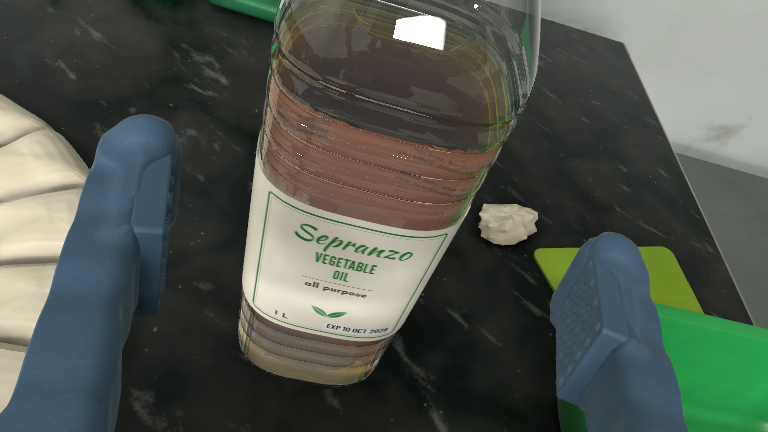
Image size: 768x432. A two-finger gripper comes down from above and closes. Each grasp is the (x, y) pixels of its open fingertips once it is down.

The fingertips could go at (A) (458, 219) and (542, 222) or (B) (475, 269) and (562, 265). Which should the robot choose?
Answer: A

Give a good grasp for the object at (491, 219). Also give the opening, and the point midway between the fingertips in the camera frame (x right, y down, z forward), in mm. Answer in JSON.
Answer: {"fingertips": [[491, 197], [528, 264]], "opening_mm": 62, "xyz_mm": [91, 10, 378]}

